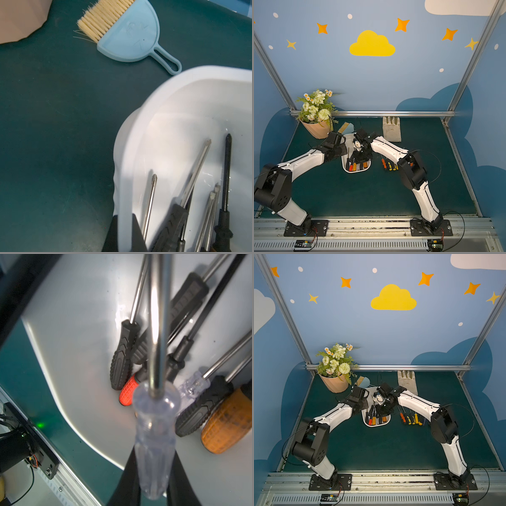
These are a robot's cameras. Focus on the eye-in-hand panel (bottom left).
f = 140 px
### Would you say the point at (201, 307) lies more than 4 centimetres from where the camera is?
Yes

### Work out how far the point at (244, 452) is from the camera's viewpoint. Roughly is fine. Write numbers in words.
Eleven centimetres

### Depth ordering question: the point at (131, 479) in front of the point at (132, 317) relative to the camera?
Yes

### Checking: how far is the point at (132, 317) from the point at (244, 452)? Roughly is fine. Write numbers in words.
Fifteen centimetres

### quick check: the point at (247, 325) or the point at (66, 390) closer to cam?
The point at (247, 325)

### Say how far the point at (247, 325) is from the point at (66, 390). Roughly is fine. Write numbers in words.
Fourteen centimetres

### distance the point at (131, 479) and the point at (201, 307)
Roughly is fine. Write numbers in words.
Eleven centimetres

### What's the camera's distance to the point at (242, 341)? Roughly is fine. Write numbers in words.
Nine centimetres

